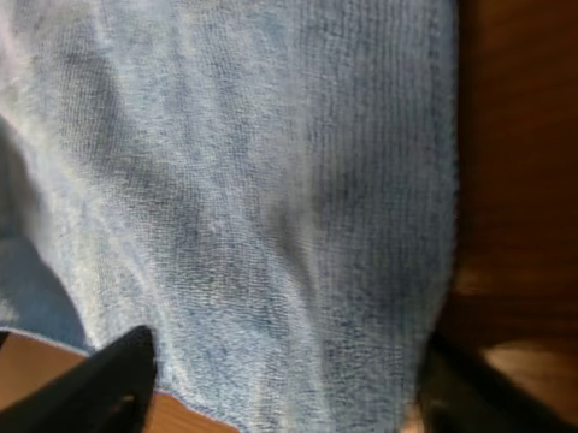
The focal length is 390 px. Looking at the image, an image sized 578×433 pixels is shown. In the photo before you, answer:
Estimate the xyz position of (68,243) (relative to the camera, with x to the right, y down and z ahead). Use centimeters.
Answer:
(-11.8, 1.4, 20.6)

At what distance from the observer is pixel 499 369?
0.086 meters

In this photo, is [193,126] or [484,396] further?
[193,126]

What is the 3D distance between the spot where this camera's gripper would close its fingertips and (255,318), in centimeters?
2.8

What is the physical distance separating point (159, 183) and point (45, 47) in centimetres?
10.1

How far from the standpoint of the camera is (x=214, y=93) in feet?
0.404

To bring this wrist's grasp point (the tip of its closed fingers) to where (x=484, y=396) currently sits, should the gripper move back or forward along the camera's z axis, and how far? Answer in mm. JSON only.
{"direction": "back", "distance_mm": 31}

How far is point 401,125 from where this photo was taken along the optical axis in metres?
0.087

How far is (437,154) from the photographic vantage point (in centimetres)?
8.4

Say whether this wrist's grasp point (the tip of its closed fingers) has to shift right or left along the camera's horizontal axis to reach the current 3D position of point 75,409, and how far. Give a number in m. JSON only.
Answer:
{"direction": "left", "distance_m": 0.033}

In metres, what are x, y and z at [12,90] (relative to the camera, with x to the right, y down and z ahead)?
(-0.149, -0.068, 0.206)

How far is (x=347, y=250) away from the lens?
3.81 inches

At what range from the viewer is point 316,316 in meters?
0.105

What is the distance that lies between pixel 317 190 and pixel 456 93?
39mm

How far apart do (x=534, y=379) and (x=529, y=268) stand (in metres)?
0.024

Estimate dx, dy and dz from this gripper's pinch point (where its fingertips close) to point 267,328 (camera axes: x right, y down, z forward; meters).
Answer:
(-0.005, 0.000, 0.023)

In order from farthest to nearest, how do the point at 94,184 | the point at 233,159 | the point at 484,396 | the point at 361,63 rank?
the point at 94,184 > the point at 233,159 > the point at 361,63 > the point at 484,396

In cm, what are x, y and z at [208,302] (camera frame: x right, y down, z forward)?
(-2.7, 2.9, 13.2)

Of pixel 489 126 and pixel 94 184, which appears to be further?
pixel 94 184

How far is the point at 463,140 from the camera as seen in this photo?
0.272 ft

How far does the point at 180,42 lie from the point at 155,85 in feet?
0.066

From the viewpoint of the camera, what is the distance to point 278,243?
0.371 feet

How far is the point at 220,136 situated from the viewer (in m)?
0.124

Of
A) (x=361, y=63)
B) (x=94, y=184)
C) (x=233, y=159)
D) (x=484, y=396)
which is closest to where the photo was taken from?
(x=484, y=396)

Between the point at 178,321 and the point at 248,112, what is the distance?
0.080 meters

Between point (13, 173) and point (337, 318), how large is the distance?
0.244 metres

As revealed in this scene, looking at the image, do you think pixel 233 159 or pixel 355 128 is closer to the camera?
pixel 355 128
